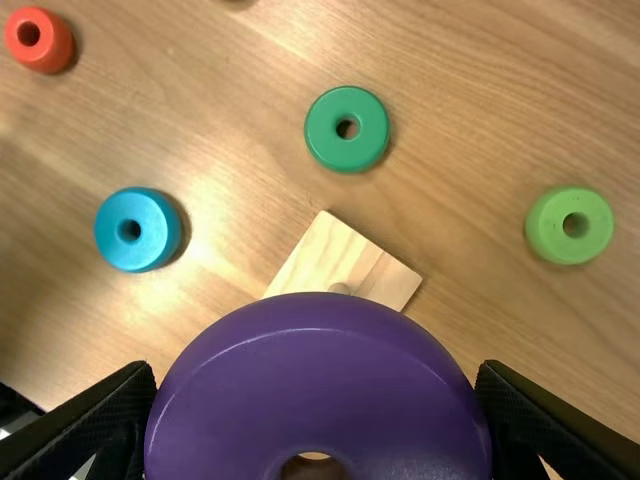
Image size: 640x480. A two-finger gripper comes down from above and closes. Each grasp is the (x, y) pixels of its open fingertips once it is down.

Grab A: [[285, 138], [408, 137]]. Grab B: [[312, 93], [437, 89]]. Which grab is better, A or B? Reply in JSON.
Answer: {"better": "A", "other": "slips"}

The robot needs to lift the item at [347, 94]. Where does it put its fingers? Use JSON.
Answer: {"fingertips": [[291, 132], [402, 134]]}

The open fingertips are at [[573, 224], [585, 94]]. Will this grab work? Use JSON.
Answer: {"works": false, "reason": "finger_hits_object"}

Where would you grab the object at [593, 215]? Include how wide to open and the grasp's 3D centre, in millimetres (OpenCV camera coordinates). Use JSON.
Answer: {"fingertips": [[556, 276], [565, 171]], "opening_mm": 73, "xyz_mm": [171, -12, 266]}

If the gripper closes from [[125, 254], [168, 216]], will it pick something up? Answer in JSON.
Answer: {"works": false, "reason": "too_narrow"}

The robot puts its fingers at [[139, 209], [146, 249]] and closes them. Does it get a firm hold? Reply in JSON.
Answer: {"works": false, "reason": "too_narrow"}

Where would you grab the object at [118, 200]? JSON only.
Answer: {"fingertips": [[137, 173], [148, 284]]}

